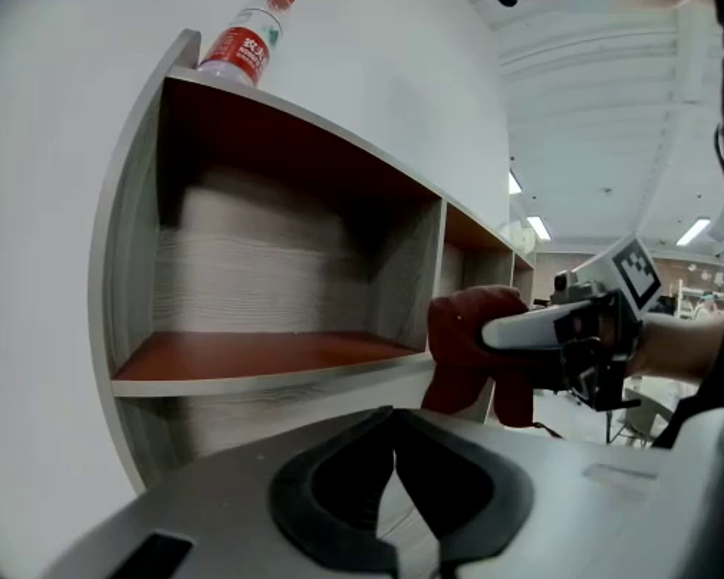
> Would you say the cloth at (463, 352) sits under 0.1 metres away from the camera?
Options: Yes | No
No
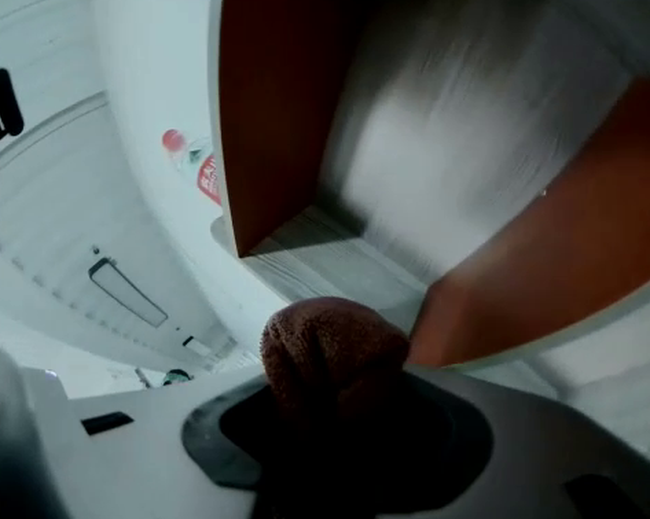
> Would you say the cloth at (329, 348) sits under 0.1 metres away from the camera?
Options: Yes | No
Yes
